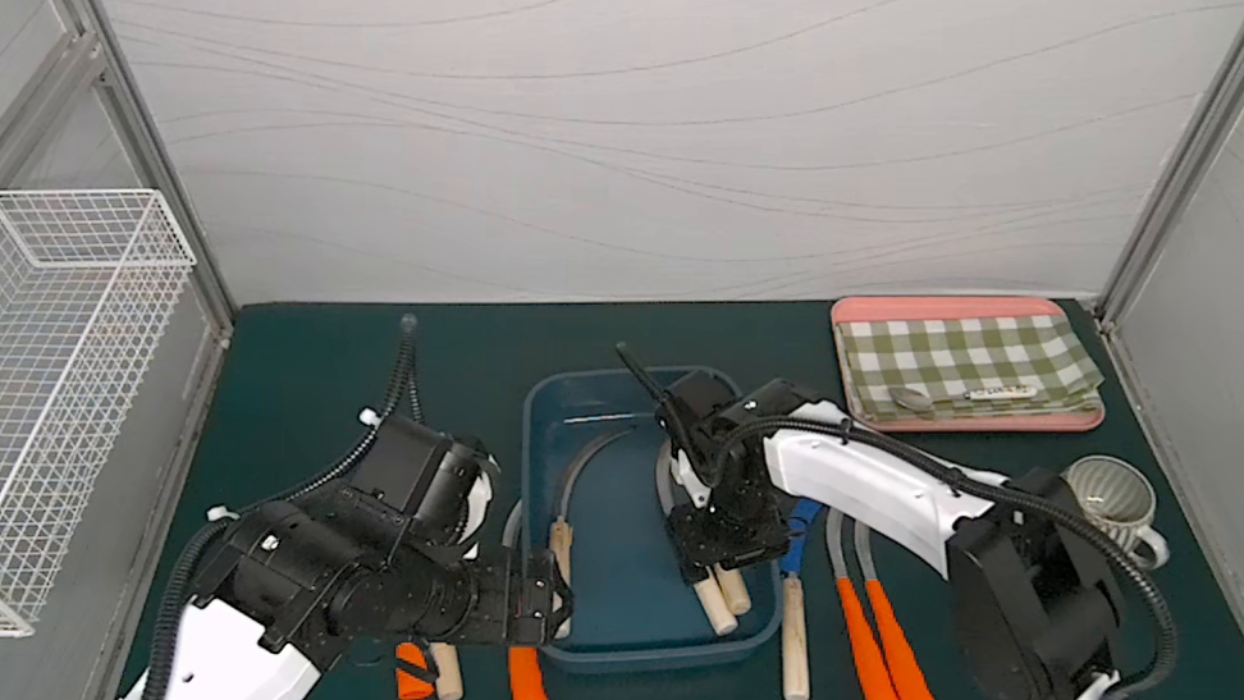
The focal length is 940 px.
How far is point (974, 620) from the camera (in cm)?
56.3
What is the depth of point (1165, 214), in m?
1.135
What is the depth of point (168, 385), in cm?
117.8
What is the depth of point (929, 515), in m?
0.589
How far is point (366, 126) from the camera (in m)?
1.054
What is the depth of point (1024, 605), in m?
0.554
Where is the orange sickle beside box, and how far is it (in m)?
(529, 689), 0.894 m
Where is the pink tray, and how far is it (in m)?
(847, 310), 1.240 m
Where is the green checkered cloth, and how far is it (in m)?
(929, 369), 1.168 m
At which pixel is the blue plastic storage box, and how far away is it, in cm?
(594, 463), 107.9 cm
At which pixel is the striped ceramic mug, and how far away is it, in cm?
(1116, 495), 102.5 cm
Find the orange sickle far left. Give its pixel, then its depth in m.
(411, 684), 0.891 m
